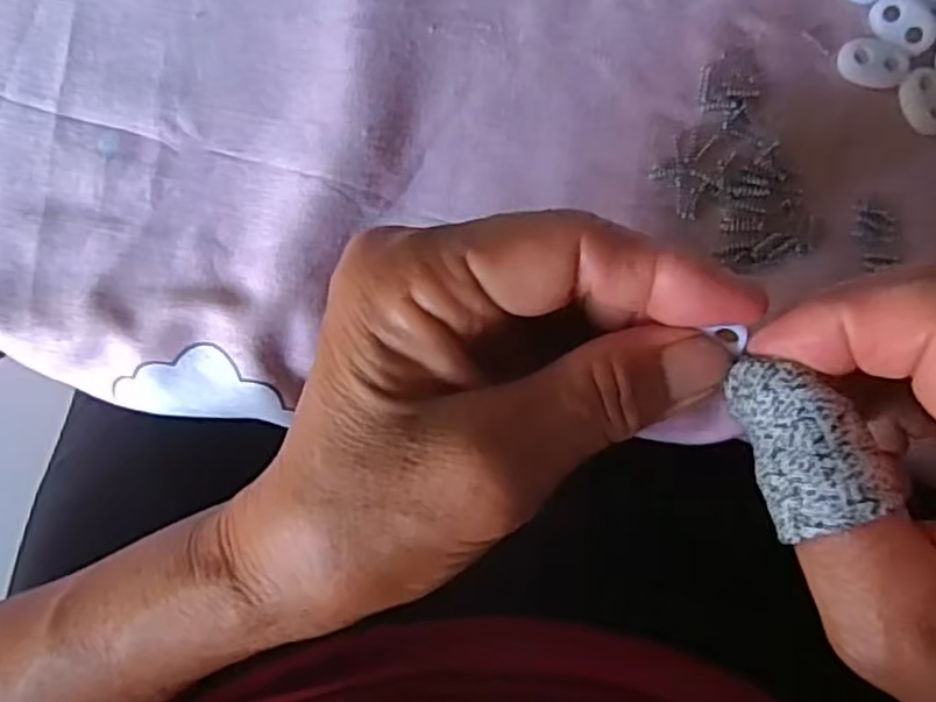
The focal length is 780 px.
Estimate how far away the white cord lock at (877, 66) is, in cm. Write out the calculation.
Opposite edges: (835, 63), (909, 63)
True span: about 2.5 cm
Span in pixels = 909 - 835 = 74 px
Distance from the camera = focal length * true span / span in pixels = 780 * 2.5 / 74 = 26.4 cm
